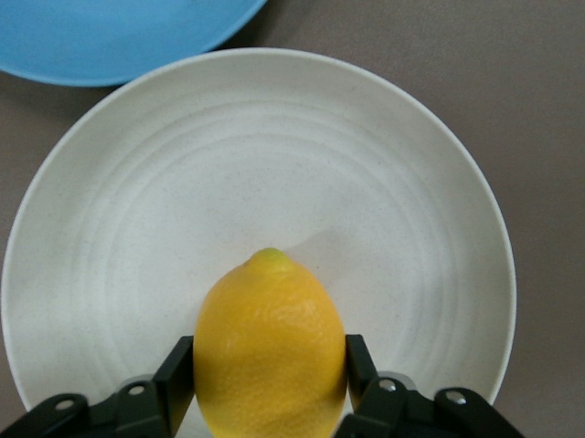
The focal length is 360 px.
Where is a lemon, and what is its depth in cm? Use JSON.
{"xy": [271, 338], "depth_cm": 12.4}
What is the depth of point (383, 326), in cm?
17.6
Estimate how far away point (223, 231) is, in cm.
17.3
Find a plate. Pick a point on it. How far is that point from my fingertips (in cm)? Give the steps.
Where the fingertips would meet: pixel (271, 348), depth ≈ 16.4 cm
Plate: pixel (275, 154), depth ≈ 17.1 cm
Ahead = object depth - fingertip depth = 17.1 - 16.4 = 0.7 cm
Right of the fingertips ≈ 0.2 cm
Down from the fingertips ≈ -9.2 cm
Straight-line distance = √(ahead² + right² + down²) = √(0.7² + 0.2² + (-9.2)²) = 9.2 cm
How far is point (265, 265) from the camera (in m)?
0.140
